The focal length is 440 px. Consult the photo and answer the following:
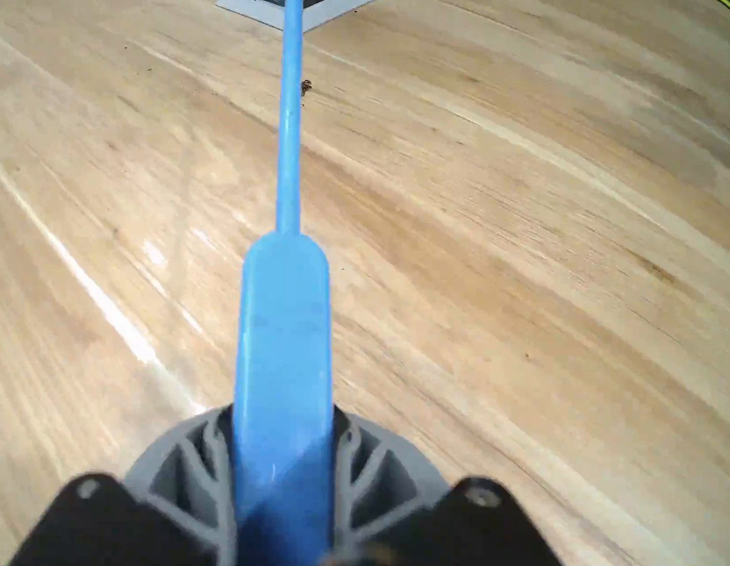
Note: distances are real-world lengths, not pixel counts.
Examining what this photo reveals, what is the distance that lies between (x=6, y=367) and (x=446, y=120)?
1.025 feet

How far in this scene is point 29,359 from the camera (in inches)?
7.13

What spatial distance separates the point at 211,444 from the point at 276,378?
0.023 metres

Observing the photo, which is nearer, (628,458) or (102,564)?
(102,564)

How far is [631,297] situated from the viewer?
238mm

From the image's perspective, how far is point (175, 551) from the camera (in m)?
0.060

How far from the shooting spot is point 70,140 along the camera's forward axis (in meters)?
0.273

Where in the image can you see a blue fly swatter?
(290, 54)

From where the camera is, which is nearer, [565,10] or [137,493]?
[137,493]

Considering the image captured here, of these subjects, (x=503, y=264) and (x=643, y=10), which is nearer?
(x=503, y=264)

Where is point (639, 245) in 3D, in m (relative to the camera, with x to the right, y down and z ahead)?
(0.163, -0.022, 0.261)

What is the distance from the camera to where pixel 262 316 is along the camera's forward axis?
113mm

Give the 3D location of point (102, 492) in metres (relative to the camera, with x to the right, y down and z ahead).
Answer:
(-0.047, 0.039, 0.070)

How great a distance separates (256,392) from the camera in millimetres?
104

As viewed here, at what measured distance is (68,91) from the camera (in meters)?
0.309

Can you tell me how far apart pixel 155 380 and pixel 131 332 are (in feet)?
0.100

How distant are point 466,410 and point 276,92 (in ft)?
0.854

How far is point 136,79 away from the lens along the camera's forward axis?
0.322 meters
